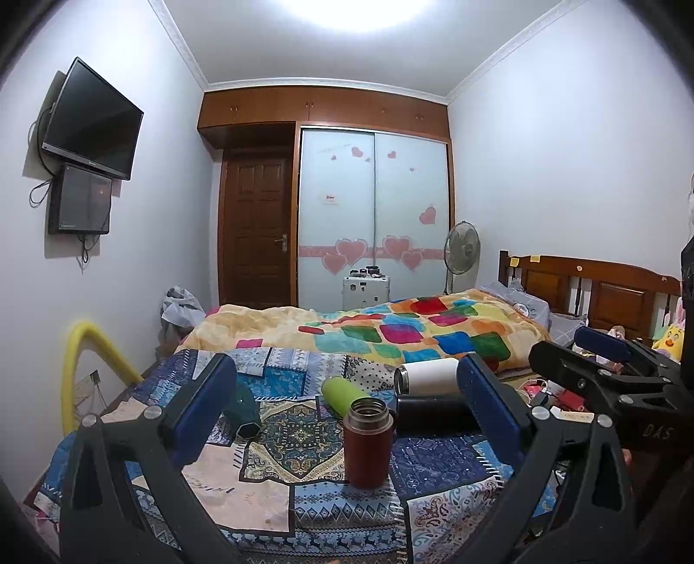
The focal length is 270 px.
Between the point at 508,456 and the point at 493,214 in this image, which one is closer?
the point at 508,456

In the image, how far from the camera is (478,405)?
87 millimetres

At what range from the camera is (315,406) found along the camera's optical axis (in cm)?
49.0

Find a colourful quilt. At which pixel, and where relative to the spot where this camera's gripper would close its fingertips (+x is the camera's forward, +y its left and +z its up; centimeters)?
(413, 329), offset (93.8, -26.9, -17.2)

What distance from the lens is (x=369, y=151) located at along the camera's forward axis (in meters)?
2.311

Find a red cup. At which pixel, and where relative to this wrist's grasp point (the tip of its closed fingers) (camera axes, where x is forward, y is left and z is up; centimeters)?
(368,441), offset (13.1, -2.3, -14.8)

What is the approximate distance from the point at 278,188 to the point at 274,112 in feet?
2.979

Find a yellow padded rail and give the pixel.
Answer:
(69,368)

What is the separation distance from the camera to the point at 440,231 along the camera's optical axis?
2482 millimetres

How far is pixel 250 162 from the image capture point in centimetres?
273.3

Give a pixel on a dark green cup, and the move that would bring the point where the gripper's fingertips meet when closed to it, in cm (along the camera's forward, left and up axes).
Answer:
(243, 410), offset (24.8, 17.3, -18.1)

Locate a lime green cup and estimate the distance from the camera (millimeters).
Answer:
(344,392), 455 millimeters

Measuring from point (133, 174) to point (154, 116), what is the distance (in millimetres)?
491

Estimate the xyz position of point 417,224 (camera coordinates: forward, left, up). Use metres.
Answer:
(2.446, -0.664, 0.522)

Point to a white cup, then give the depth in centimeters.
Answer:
(427, 375), 48.7 centimeters

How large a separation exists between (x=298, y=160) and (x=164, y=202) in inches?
48.42

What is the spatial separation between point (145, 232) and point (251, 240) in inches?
57.84

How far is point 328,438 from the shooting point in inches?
15.28

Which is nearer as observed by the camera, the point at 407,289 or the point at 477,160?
the point at 477,160

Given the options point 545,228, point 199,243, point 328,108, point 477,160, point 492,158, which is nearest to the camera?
point 545,228

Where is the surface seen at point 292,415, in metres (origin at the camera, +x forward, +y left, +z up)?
(0.454, 0.105, -0.260)

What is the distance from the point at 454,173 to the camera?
2403 millimetres

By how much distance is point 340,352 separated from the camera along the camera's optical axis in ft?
2.612
